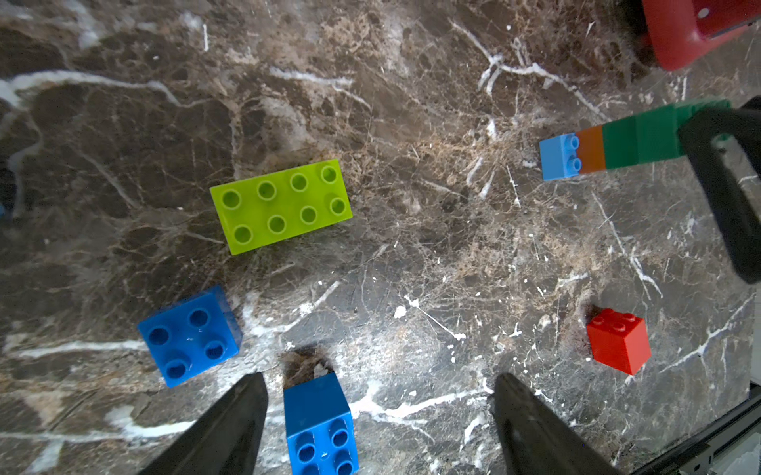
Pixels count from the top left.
Input: Along whichever side is longest, how long is the lime green oblong brick at <273, 206> in cm? Number only.
Output: 6.3
Input: Of the orange brick at <590, 152> and the lime green oblong brick at <273, 206>, which has the smaller depth?
Output: lime green oblong brick
